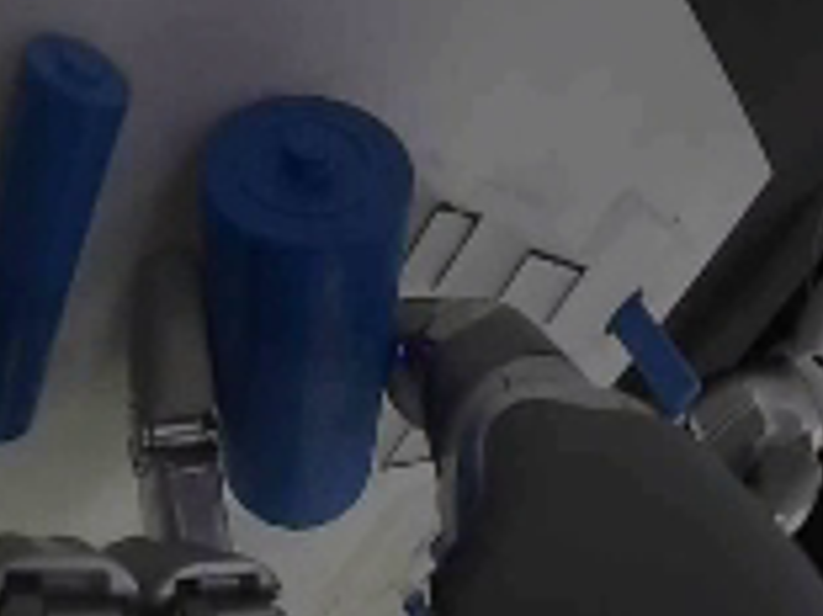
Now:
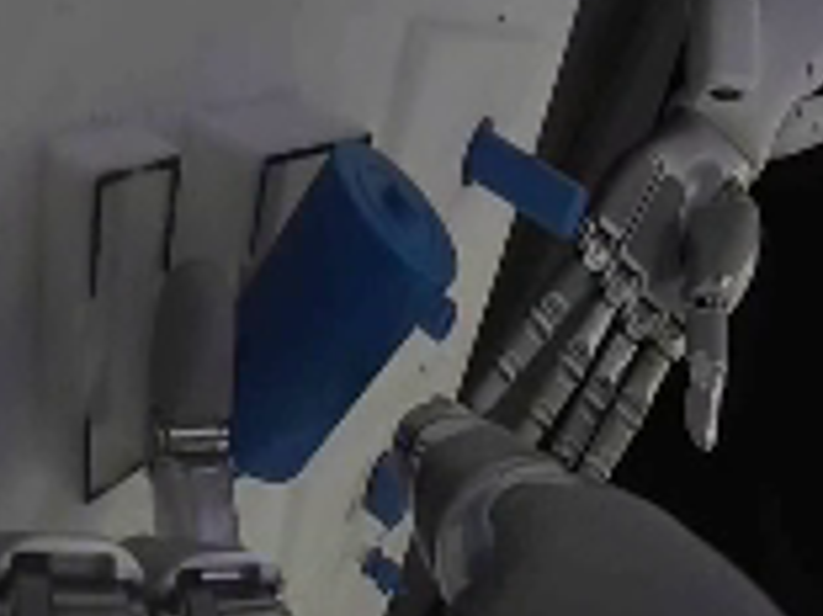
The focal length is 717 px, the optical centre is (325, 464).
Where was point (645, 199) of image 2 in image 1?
[730, 417]
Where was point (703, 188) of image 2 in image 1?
[781, 432]
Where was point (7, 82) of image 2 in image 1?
[396, 94]
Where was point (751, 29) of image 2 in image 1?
out of view
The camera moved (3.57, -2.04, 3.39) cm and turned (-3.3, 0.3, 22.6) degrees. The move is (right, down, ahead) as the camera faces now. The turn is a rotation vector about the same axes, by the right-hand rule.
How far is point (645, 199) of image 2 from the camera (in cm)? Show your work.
In image 1: (730, 417)
Lens distortion: too large to triangulate
Depth: about 34.4 cm
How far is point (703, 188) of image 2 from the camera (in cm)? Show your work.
In image 1: (781, 432)
Lens distortion: too large to triangulate
Depth: about 33.6 cm
